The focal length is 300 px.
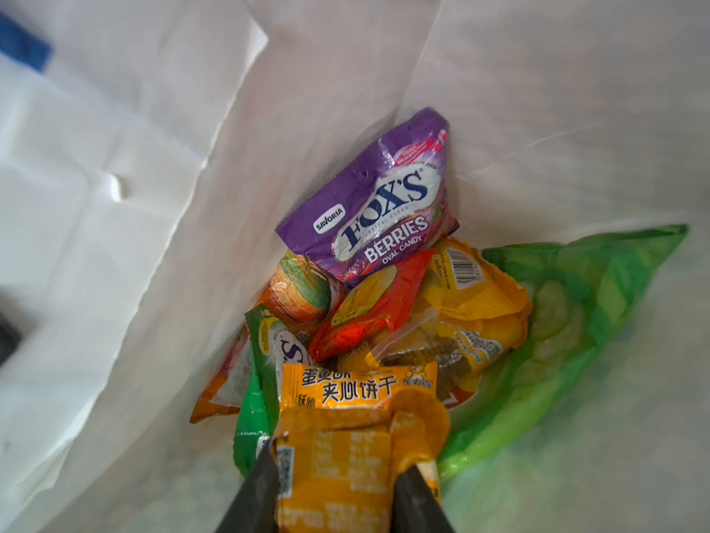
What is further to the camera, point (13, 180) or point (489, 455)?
point (489, 455)

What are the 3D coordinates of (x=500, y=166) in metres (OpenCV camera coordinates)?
(0.089, -0.057, 0.195)

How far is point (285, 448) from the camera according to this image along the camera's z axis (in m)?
0.07

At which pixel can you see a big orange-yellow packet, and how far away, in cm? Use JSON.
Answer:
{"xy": [474, 300], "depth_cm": 20.9}

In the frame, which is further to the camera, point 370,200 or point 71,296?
point 370,200

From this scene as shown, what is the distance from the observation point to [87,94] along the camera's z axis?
59 mm

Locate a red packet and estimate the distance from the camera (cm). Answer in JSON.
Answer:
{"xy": [367, 309], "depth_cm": 20.1}

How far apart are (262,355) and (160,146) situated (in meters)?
0.14

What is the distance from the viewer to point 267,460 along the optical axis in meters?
0.07

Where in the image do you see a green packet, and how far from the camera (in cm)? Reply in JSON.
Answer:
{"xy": [562, 313], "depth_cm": 19.4}

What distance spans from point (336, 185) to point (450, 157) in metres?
0.08

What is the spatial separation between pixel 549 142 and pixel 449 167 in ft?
0.18

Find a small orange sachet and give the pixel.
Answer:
(335, 433)

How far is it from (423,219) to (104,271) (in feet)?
0.54

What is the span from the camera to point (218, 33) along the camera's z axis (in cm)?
7.1

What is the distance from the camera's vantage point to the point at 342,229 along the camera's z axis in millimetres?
185

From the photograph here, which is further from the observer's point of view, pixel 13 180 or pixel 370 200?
pixel 370 200

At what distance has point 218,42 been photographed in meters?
0.07

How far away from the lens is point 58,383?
0.274 feet

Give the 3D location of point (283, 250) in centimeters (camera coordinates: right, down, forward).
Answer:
(-4.7, -0.9, 18.9)

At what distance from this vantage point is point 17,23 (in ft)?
0.16
